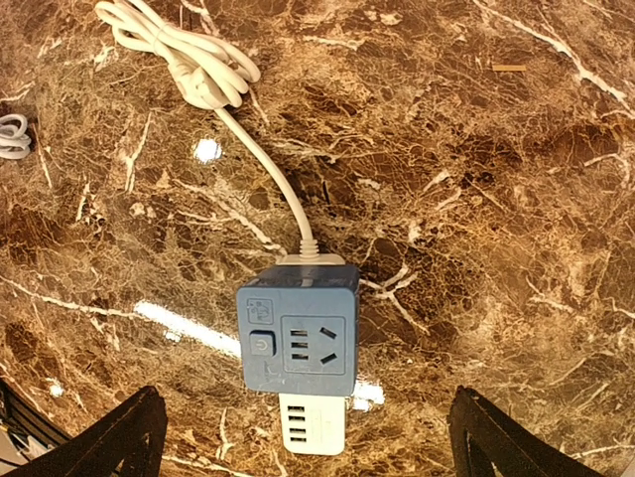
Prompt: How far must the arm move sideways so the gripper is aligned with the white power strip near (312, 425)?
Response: Right 0.2 cm

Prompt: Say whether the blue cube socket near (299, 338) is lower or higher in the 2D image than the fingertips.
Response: Higher

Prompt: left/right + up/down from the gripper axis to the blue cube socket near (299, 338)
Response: Left 0.5 cm / down 2.6 cm

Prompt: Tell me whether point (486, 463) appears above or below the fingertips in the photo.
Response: Below

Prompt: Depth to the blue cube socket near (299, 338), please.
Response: Approximately 16.1 cm

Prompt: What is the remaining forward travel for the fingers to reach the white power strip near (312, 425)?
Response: Approximately 8.8 cm

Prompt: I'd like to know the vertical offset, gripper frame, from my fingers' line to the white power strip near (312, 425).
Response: Down 14.2 cm

